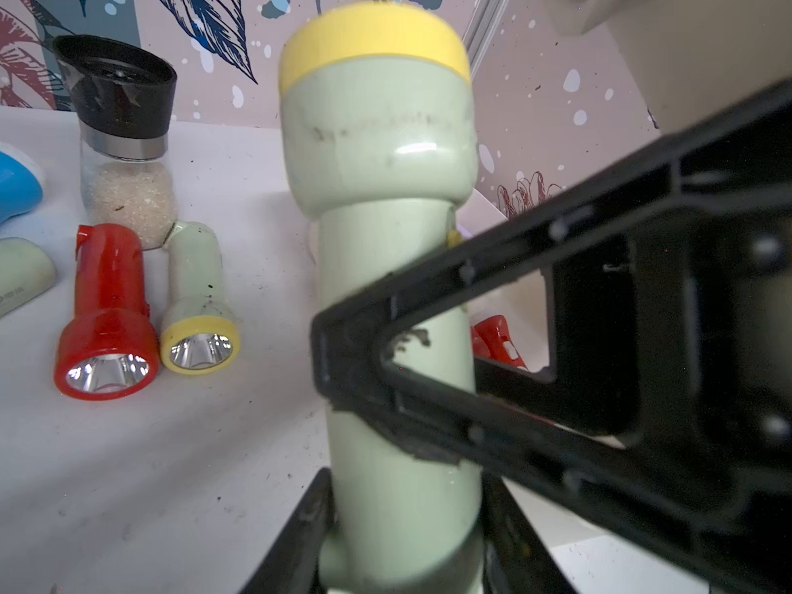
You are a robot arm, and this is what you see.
[request] Assuming the held flashlight seen at x=393, y=257 and the jar seen at x=125, y=154 were identical in real size, which would cover fewer pixels, the jar seen at x=125, y=154 or the held flashlight seen at x=393, y=257?
[reply] The jar.
[request] If the held flashlight seen at x=393, y=257 and the jar seen at x=125, y=154 were packed into a tray keeping their left-to-right order from the photo, which end would the jar seen at x=125, y=154 go in, right or left?
[reply] Left.
[request] If I'm facing the camera, should I look to my right or left of the held flashlight seen at x=393, y=257 to find the jar seen at x=125, y=154?
[reply] Right.
[request] Advising a photographer using on-camera flash on two matching objects: which risks being overexposed, the jar seen at x=125, y=154 or the held flashlight seen at x=393, y=257?
[reply] The held flashlight.
[request] If you slide a card upward over the picture from the bottom, which of the held flashlight seen at x=393, y=257 or the jar seen at x=125, y=154 disappears later?
[reply] The jar.
